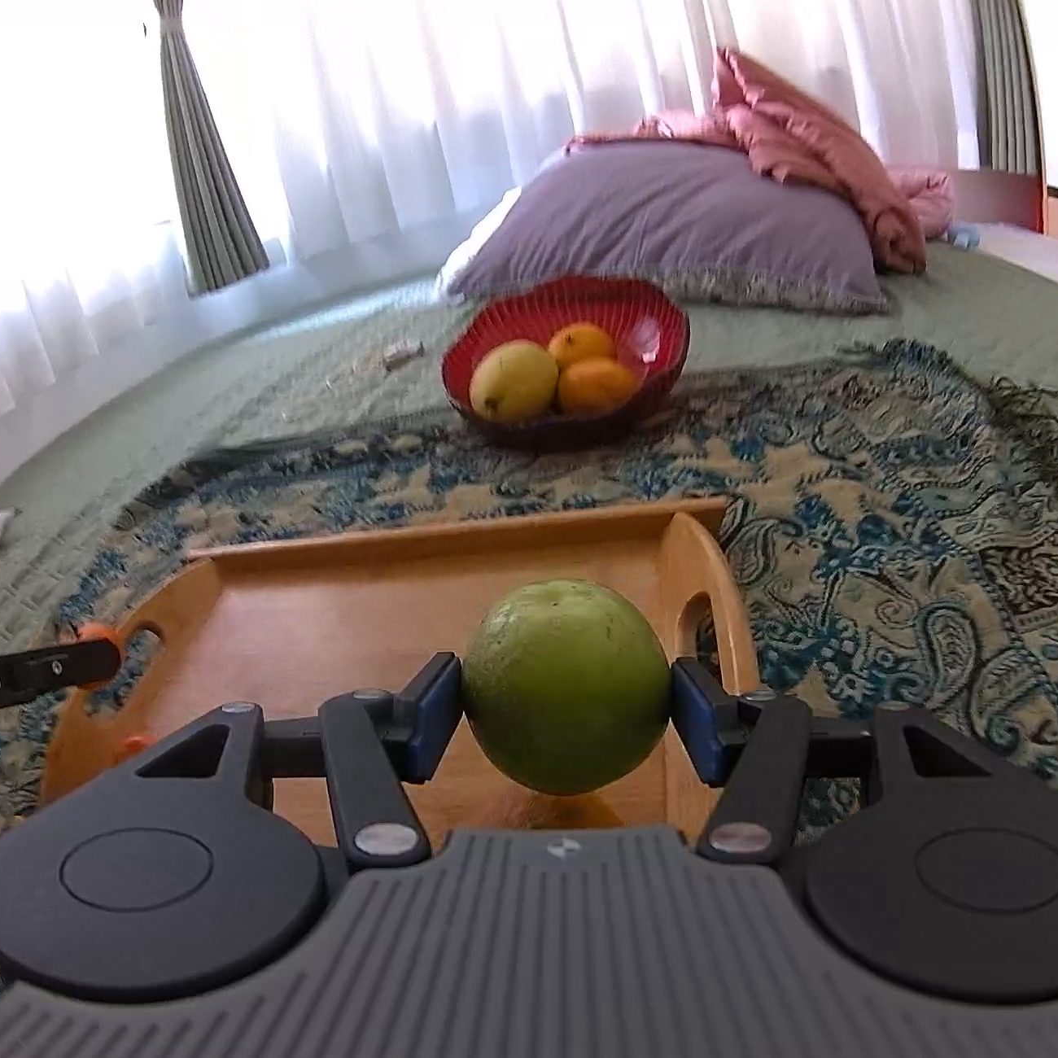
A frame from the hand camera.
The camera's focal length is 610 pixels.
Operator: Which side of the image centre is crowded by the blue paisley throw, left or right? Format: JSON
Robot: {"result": "right"}
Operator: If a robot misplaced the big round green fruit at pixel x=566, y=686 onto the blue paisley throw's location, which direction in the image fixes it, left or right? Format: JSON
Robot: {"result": "left"}
